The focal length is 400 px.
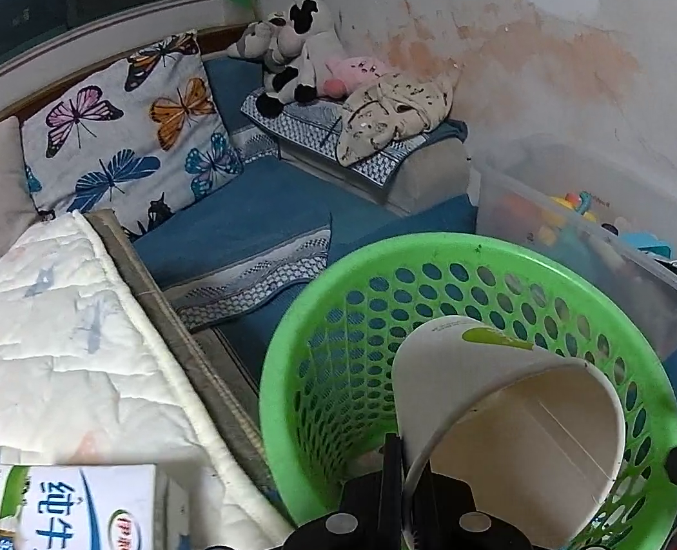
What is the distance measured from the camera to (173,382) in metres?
0.218

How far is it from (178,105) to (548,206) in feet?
3.080

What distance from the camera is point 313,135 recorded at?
102.2 cm

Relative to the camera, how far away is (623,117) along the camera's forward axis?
0.580 meters

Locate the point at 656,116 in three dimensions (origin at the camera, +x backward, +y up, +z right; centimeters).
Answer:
(-52.2, 33.4, 56.0)

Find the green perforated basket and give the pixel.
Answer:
(336, 293)

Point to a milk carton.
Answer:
[70,532]

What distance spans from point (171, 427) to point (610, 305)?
0.310 m

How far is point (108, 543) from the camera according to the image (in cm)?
10.6

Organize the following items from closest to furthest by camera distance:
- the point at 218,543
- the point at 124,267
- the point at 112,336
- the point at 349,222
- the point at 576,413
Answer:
the point at 576,413
the point at 218,543
the point at 112,336
the point at 124,267
the point at 349,222

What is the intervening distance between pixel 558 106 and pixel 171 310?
797mm

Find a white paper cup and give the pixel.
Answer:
[505,396]

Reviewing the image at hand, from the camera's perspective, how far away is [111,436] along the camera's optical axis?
187 mm

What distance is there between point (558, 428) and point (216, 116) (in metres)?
1.179

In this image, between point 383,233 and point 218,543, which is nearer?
point 218,543

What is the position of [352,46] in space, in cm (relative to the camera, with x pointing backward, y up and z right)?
(-107.0, 70.1, 1.5)

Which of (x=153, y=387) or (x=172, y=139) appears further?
(x=172, y=139)

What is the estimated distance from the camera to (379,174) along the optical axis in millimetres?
852

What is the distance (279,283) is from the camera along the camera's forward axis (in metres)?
0.719

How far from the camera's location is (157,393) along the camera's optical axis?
8.29 inches
